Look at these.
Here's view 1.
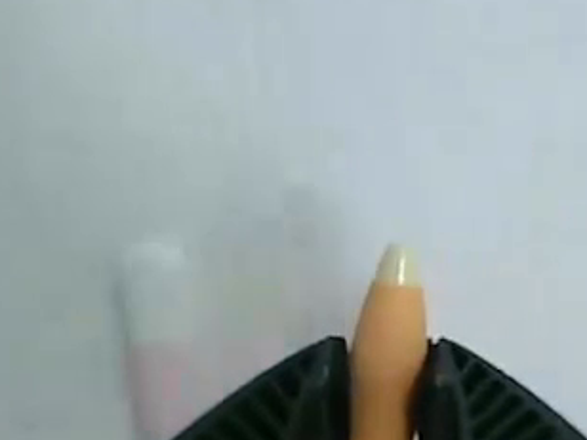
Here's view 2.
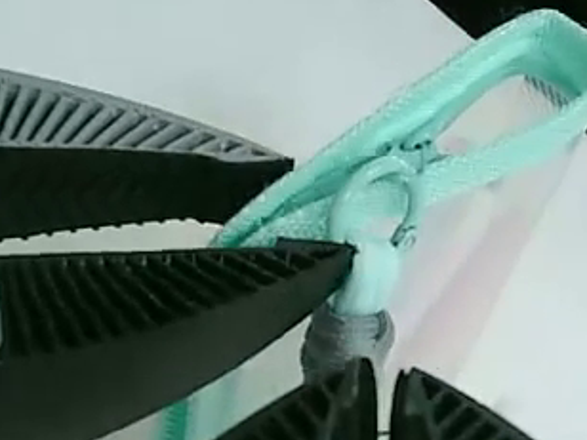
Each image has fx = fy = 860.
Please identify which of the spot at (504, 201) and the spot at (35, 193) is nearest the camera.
the spot at (35, 193)
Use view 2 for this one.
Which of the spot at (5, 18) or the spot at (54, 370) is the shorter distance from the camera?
the spot at (54, 370)
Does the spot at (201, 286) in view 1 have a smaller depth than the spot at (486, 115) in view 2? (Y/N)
Y
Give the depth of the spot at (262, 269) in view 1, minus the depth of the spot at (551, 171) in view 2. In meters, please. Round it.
-0.32 m
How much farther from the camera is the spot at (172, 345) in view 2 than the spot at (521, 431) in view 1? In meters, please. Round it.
0.04 m
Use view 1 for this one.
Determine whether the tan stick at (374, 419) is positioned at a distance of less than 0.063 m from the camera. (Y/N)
N
